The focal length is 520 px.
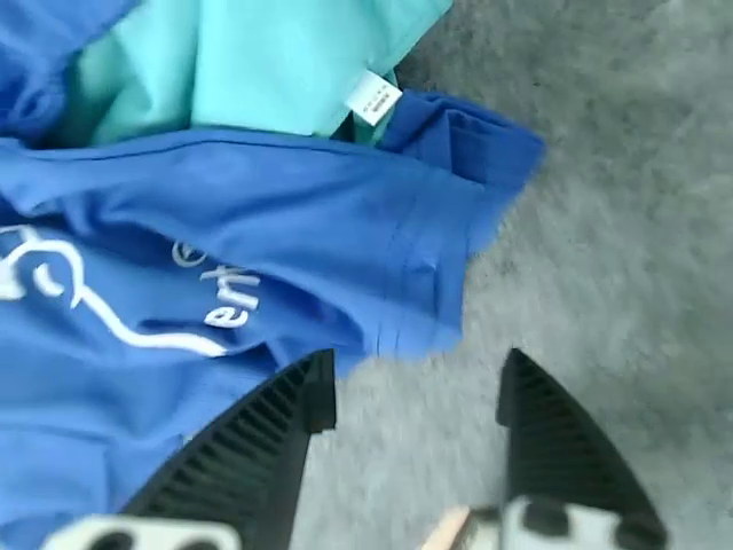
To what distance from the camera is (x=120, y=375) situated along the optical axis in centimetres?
20.2

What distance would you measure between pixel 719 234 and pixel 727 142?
3.3 centimetres

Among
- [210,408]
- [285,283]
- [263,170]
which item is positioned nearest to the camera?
[263,170]

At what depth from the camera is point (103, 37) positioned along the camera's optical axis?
0.152 metres

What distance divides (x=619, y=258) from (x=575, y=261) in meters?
0.016

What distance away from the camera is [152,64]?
0.491 feet

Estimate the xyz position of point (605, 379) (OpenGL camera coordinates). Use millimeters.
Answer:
(98, -42, -211)

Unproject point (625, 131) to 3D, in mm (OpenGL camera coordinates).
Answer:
(95, 53, -188)

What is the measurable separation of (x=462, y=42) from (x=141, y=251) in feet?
0.442

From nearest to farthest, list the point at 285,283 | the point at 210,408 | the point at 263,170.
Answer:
1. the point at 263,170
2. the point at 285,283
3. the point at 210,408

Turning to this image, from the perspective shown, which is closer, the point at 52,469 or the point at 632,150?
the point at 632,150

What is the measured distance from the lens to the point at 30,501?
0.220m

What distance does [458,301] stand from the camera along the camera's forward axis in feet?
0.583

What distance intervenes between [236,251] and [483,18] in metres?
0.119

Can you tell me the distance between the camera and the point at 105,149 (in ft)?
0.494

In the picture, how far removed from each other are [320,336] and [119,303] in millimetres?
68

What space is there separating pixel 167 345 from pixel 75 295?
0.035 m

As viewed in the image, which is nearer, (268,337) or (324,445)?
(268,337)

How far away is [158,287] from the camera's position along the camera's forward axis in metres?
0.175

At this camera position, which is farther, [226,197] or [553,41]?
[553,41]

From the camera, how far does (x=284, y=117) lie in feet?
0.542

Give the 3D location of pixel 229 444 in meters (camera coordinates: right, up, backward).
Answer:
(-0.025, -0.031, -0.096)

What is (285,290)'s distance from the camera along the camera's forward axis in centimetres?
18.2
